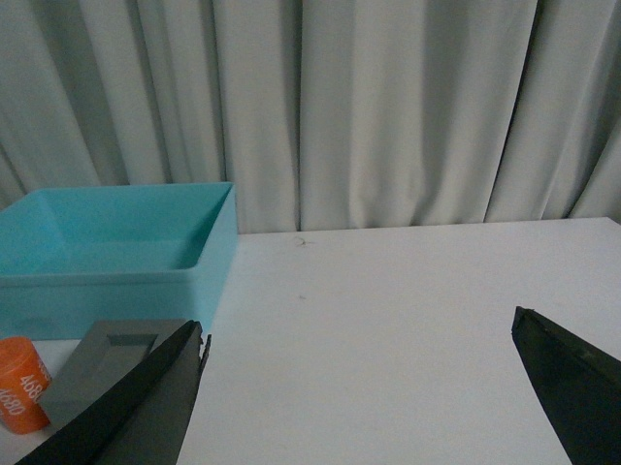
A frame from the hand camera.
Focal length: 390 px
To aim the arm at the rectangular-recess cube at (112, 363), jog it 187mm to the left and 201mm down.
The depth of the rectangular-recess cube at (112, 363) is 343mm.
